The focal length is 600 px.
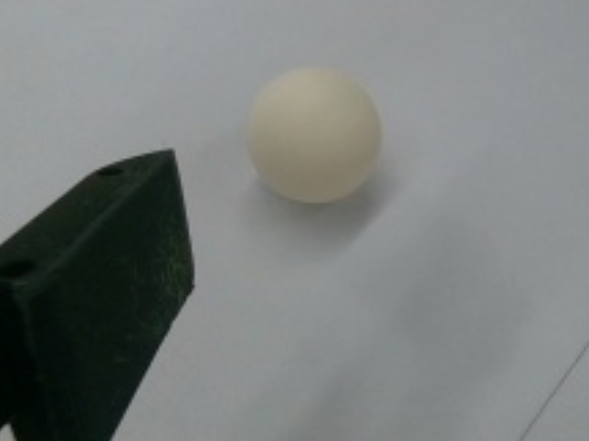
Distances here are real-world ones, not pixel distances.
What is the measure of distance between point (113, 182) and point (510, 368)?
0.116 meters

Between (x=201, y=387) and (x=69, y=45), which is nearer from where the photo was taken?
(x=201, y=387)

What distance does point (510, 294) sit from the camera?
0.166 meters

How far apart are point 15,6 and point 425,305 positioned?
195mm

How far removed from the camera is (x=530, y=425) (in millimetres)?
147

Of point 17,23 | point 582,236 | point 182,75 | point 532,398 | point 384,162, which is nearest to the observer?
point 532,398

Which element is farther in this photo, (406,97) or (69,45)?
(69,45)

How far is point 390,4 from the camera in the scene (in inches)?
9.21

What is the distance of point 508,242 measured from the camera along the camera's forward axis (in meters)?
0.175

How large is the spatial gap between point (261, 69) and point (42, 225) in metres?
0.152

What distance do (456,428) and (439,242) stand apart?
0.056 meters

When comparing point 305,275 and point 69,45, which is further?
point 69,45

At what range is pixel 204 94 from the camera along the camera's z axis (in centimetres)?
21.7

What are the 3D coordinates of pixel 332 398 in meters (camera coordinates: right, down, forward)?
(0.011, 0.047, 0.157)

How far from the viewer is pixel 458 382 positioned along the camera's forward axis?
15.5cm

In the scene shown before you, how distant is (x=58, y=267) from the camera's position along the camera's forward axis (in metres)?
0.071

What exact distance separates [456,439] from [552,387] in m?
0.030

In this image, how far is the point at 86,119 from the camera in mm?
216

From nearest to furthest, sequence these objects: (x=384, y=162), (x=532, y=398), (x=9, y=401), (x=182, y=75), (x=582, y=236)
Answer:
(x=9, y=401), (x=532, y=398), (x=582, y=236), (x=384, y=162), (x=182, y=75)

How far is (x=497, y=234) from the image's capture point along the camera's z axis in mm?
177

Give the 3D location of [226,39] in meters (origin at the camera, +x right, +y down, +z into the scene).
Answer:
(-0.024, -0.067, 0.231)

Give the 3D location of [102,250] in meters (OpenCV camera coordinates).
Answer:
(-0.023, 0.004, 0.079)

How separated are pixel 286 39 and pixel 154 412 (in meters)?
0.139
